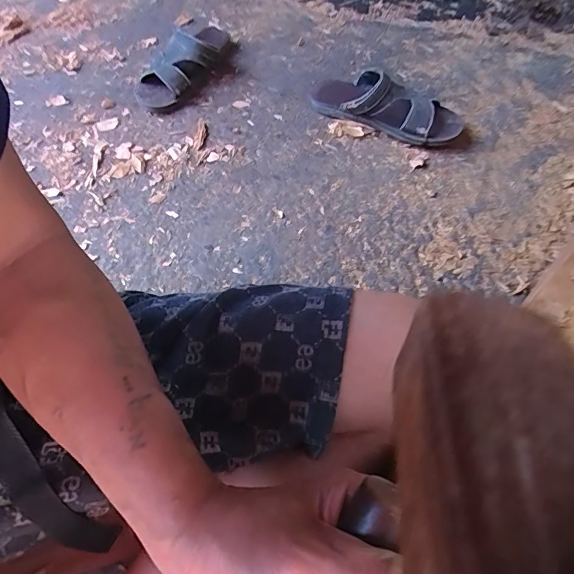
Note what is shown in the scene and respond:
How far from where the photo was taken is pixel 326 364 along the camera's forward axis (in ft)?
1.004

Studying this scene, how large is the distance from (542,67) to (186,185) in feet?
2.026

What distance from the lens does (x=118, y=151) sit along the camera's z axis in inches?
27.13

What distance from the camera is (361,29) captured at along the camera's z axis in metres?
0.827

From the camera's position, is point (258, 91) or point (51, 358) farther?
point (258, 91)

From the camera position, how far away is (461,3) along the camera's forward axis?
0.839 m

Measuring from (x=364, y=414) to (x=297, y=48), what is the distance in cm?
71.5

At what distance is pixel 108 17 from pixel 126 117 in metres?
0.306

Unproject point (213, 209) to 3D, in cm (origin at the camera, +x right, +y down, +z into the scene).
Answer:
(-10.9, -11.5, 63.4)

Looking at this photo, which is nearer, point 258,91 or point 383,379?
point 383,379

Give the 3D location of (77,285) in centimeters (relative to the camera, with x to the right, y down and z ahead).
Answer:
(-13.4, -0.1, 26.8)

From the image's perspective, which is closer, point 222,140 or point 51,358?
point 51,358

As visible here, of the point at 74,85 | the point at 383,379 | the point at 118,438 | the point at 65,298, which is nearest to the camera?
the point at 118,438

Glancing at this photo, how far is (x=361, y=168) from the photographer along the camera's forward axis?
66.2 centimetres

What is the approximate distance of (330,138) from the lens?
69.4 centimetres

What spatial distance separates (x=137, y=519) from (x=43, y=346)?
0.111 m

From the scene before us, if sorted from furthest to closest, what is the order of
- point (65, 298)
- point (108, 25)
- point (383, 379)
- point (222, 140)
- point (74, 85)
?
point (108, 25) > point (74, 85) > point (222, 140) > point (383, 379) > point (65, 298)

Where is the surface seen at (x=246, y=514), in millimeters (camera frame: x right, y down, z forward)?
(-20, 110, 204)

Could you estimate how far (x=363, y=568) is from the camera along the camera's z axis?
0.570 ft

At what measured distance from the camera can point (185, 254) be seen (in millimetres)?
594

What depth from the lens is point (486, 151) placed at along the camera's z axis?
25.90 inches

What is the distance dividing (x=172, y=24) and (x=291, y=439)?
869 millimetres

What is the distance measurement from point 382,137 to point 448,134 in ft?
0.319
